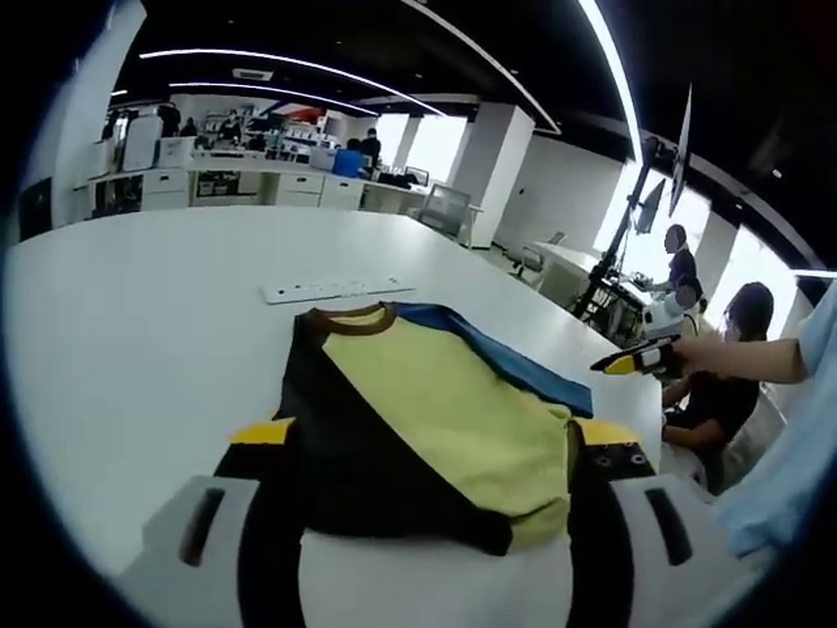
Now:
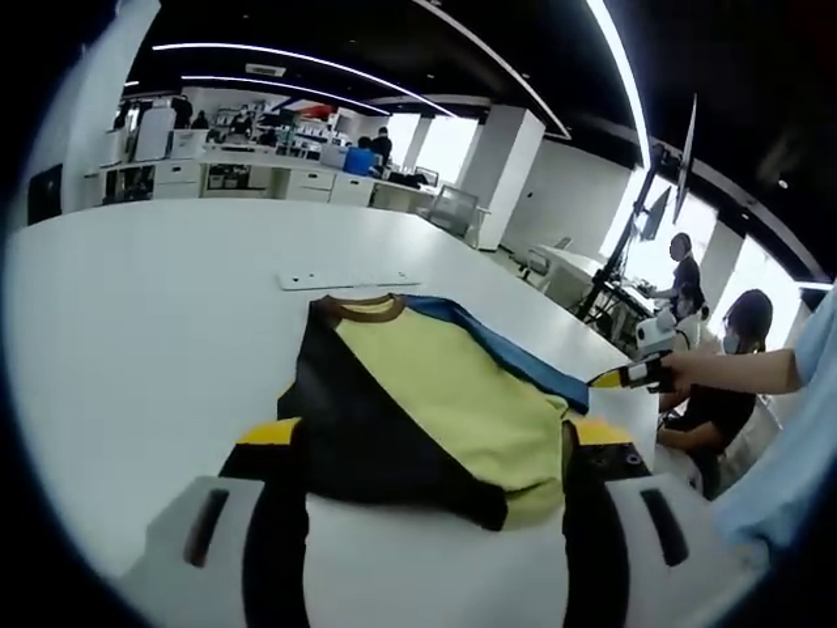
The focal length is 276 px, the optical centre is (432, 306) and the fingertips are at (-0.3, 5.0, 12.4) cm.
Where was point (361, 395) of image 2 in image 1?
[351, 419]
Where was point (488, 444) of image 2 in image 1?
[488, 467]
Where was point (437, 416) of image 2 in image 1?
[433, 440]
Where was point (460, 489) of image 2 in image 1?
[460, 520]
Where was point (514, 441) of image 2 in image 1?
[516, 461]
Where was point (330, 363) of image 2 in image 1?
[316, 383]
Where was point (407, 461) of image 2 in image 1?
[402, 492]
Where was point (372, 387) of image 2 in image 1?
[362, 410]
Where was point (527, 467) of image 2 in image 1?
[531, 489]
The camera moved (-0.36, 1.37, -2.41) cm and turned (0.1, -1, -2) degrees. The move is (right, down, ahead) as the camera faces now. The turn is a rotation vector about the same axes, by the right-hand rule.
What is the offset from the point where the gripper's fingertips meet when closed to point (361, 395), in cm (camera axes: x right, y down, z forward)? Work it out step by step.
In image 1: (351, 419)
Lens distortion: too large to triangulate
Depth ~ 24.9 cm
Right of the camera ~ -6.8 cm
Down from the camera ~ 8.5 cm
From the fingertips = (right, down, depth) - fingertips = (-6.8, 8.5, 24.9) - (-0.3, 5.0, 12.4) = (-6.5, 3.5, 12.5) cm
Would closing now pinch that exact spot? no
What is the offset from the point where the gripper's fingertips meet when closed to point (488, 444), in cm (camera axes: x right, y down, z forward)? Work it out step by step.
In image 1: (488, 467)
Lens distortion: too large to triangulate
Depth ~ 23.2 cm
Right of the camera ~ 5.3 cm
Down from the camera ~ 12.9 cm
From the fingertips = (right, down, depth) - fingertips = (5.3, 12.9, 23.2) - (-0.3, 5.0, 12.4) = (5.6, 7.9, 10.8) cm
Would closing now pinch that exact spot? no
